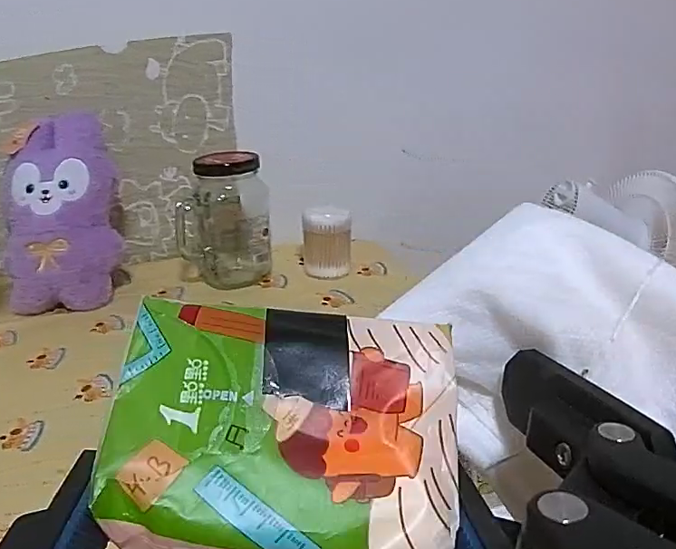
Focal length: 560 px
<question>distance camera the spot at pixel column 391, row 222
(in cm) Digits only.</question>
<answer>78.9</answer>
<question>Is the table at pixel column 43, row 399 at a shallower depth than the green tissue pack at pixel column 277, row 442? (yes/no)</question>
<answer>no</answer>
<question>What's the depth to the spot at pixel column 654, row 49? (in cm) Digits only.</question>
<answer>84.3</answer>
